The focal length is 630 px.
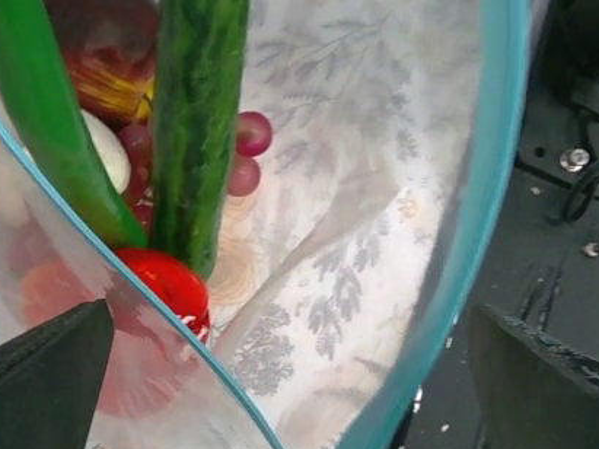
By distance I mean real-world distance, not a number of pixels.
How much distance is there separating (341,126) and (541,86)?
124 mm

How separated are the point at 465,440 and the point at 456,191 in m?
0.137

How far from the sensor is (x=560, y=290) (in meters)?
0.358

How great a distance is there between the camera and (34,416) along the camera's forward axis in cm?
10.4

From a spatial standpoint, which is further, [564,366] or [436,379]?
[436,379]

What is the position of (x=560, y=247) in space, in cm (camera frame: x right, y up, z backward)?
(15.1, -1.3, -36.3)

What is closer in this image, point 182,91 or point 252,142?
point 182,91

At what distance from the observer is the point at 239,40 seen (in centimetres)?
19.0

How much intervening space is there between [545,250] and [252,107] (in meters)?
0.186

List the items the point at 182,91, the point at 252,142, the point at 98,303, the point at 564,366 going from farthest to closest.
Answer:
the point at 252,142
the point at 182,91
the point at 98,303
the point at 564,366

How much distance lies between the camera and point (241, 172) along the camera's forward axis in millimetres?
316

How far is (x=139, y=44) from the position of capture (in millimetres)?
259

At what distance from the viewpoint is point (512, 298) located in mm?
354

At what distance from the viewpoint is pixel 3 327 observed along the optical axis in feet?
0.957

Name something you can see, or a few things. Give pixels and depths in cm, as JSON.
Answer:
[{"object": "maroon round fruit", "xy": [101, 29], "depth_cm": 25.5}, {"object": "light-blue zipper", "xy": [491, 131], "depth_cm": 11.7}]

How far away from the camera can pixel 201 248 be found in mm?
232

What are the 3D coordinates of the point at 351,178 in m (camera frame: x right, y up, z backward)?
(0.029, 0.025, -0.343)

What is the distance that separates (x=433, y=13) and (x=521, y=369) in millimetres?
299
